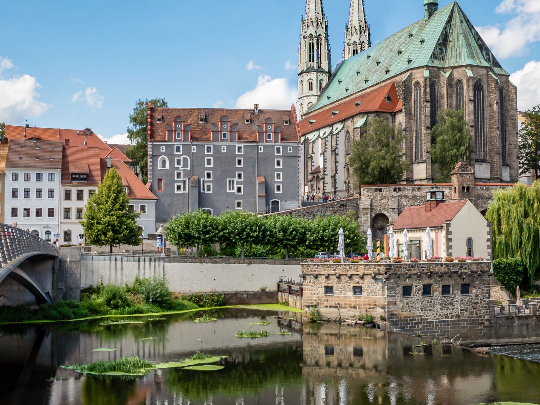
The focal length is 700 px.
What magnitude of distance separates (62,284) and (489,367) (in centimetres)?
2693

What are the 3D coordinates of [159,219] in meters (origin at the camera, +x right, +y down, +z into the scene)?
(-10.68, 1.66, 69.23)

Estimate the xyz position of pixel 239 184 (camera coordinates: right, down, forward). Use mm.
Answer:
(-3065, -1834, 71871)

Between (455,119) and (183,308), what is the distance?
139 ft

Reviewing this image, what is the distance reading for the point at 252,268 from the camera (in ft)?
156

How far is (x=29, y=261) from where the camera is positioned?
3382cm

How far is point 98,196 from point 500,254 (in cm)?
2929

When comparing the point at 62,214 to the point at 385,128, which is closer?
the point at 62,214

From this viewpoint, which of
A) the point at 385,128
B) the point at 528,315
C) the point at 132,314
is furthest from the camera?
the point at 385,128

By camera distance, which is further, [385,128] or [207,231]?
[385,128]

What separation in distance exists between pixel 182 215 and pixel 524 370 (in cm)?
3029

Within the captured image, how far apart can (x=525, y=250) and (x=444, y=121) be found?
31322mm

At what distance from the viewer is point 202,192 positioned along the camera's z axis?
71006 mm

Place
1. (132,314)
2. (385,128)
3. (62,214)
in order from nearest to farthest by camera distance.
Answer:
(132,314) → (62,214) → (385,128)

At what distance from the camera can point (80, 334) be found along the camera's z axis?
3490 cm

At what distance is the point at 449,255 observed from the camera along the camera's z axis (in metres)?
43.8

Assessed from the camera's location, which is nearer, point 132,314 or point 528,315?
point 528,315

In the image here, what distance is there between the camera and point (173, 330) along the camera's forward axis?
35.9 meters

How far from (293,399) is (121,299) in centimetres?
2388

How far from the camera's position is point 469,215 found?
151 feet

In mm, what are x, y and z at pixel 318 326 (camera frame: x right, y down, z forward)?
(2449, 6232, 35189)

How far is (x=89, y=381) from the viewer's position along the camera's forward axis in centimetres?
2417

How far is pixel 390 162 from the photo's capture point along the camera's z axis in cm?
6992
